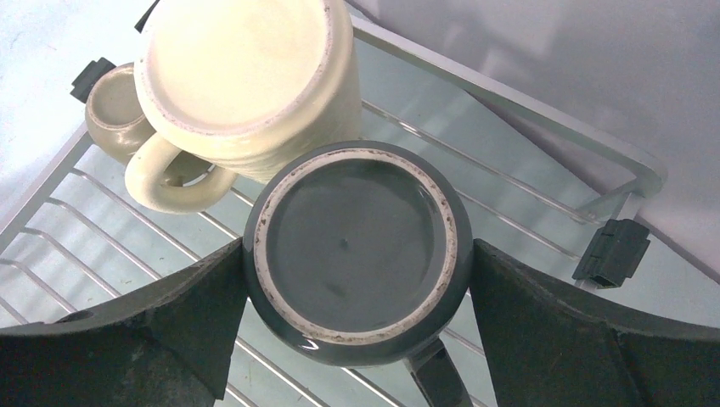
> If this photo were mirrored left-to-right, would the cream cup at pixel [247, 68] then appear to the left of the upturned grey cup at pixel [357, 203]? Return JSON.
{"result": "no"}
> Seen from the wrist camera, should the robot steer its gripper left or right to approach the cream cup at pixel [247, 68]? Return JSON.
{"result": "left"}
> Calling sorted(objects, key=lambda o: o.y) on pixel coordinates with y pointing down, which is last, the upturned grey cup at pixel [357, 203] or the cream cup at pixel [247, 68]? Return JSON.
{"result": "the upturned grey cup"}
